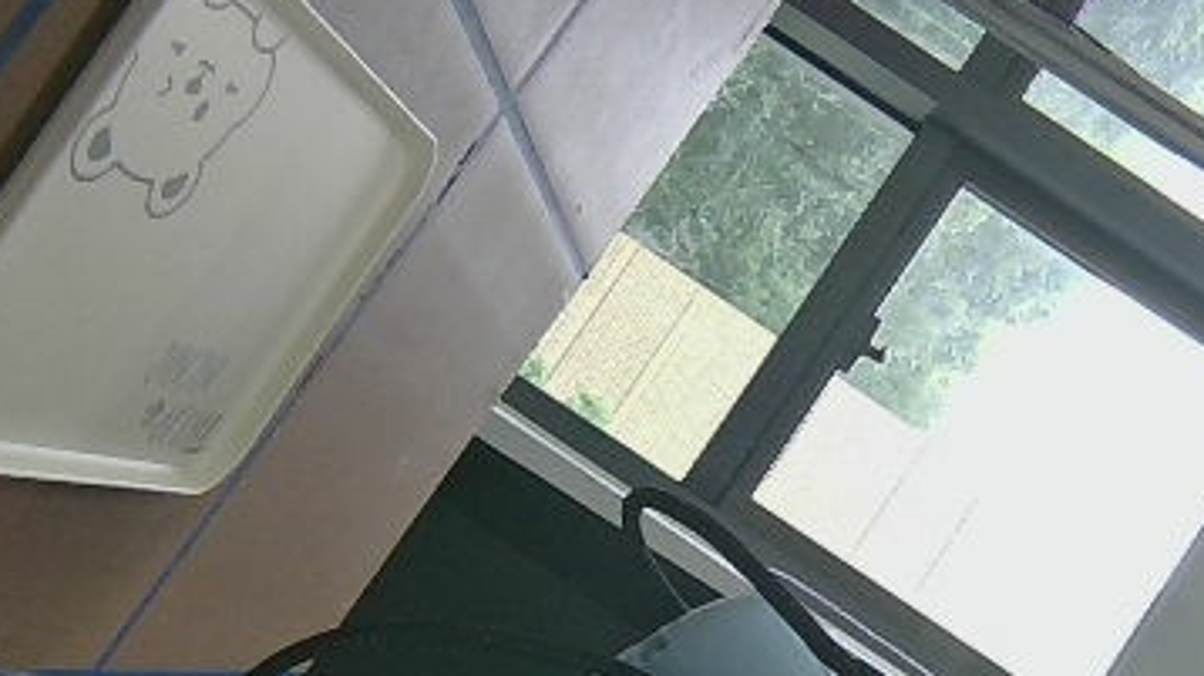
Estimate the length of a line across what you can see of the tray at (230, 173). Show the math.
True span ≈ 22.5 cm
Edges: (18, 476), (329, 28)
Span in the image = √((329 - 18)² + (476 - 28)²) = 545 px
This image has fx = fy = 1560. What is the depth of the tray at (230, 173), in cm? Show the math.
Distance = focal length · true span / span in the image = 1560 · 22.5 / 545 = 64.4 cm
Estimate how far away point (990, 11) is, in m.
1.296
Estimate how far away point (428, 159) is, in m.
0.812
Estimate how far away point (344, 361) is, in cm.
92.7
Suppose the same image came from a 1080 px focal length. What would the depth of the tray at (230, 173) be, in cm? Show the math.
Distance = focal length · true span / span in the image = 1080 · 22.5 / 545 = 44.6 cm
